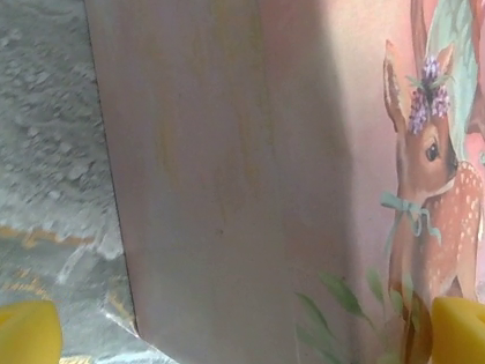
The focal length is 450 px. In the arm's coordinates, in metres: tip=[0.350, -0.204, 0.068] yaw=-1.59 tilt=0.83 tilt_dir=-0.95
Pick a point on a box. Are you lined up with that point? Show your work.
Box: pixel (345, 68)
Going straight down, the gripper lands at: (238, 326)
Gap right in the picture ≈ -0.004 m
Gap up in the picture ≈ 0.048 m
Picture right, in the arm's axes = (cos(yaw), sin(yaw)) = (cos(-1.59), sin(-1.59)) = (-0.019, -1.000)
Picture up, in the arm's axes = (-sin(yaw), cos(yaw)) = (1.000, -0.019)
Move = gap right * picture right + gap up * picture up = -0.004 * (-0.019, -1.000) + 0.048 * (1.000, -0.019) = (0.048, 0.003) m
New position = tip + move = (0.350, -0.204) + (0.048, 0.003) = (0.398, -0.201) m
Distance to move = sqrt(0.048^2 + 0.003^2) = 0.048 m
Lined up (within 0.02 m)? 0.048 >= 0.02, so no
